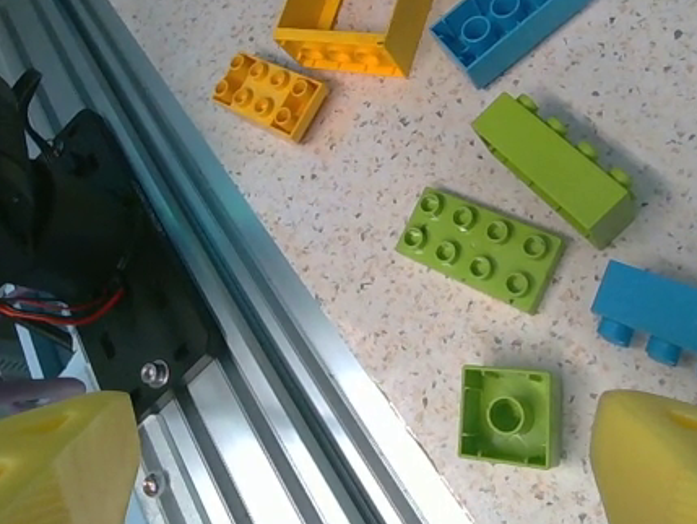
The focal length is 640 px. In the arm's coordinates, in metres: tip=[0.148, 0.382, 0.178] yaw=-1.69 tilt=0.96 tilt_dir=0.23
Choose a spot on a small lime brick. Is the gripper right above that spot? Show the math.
Small lime brick: at (512, 412)
Where the gripper would land: (556, 448)
Error right in the image: about -0.014 m
Error up in the image: about 0.012 m
Image right, in the arm's axes = (cos(yaw), sin(yaw)) = (cos(-1.69), sin(-1.69)) = (-0.119, -0.993)
Image up, in the arm's axes = (-sin(yaw), cos(yaw)) = (0.993, -0.119)
Move = error right * image right + error up * image up = -0.014 * (-0.119, -0.993) + 0.012 * (0.993, -0.119) = (0.014, 0.012) m
New position = tip + move = (0.148, 0.382) + (0.014, 0.012) = (0.162, 0.394) m
Length of the move = sqrt(0.014^2 + 0.012^2) = 0.018 m
Lined up (within 0.02 m)? 0.018 < 0.02, so yes
